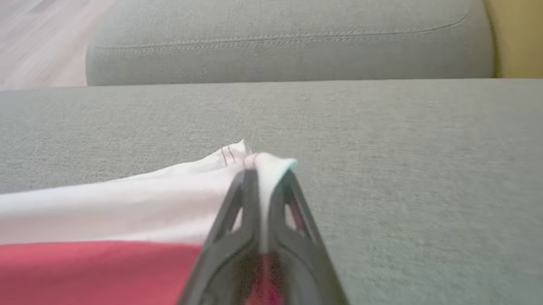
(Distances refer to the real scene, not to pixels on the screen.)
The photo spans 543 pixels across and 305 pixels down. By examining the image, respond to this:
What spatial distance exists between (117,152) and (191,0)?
32.4 cm

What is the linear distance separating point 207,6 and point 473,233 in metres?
0.44

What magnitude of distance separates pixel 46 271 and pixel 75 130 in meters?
0.17

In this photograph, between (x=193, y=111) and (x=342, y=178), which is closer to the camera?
(x=342, y=178)

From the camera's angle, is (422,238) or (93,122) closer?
(422,238)

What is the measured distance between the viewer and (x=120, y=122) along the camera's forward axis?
0.33 metres

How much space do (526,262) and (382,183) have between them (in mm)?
79

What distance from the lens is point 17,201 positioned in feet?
0.73

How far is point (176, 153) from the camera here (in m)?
0.28

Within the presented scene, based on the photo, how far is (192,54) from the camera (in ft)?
1.65

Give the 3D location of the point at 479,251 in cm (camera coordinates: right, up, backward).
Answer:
(10.1, -4.8, -19.2)

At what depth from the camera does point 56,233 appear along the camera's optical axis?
0.21m

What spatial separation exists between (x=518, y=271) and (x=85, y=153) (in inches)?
11.32

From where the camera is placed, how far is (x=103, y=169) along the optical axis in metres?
0.28

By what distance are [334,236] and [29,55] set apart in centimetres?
150.0

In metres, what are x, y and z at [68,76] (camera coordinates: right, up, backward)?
(-0.629, 0.236, -1.193)

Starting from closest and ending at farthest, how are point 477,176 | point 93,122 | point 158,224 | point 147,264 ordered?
point 147,264, point 158,224, point 477,176, point 93,122

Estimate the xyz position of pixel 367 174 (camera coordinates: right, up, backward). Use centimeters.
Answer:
(5.8, -1.3, -23.9)

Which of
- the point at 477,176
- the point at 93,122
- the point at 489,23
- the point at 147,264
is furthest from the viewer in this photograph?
the point at 489,23

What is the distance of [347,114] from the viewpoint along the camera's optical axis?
29.1cm

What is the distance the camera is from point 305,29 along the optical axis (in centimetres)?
47.1

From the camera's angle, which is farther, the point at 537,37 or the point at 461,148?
the point at 537,37

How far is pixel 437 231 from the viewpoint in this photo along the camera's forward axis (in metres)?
0.20
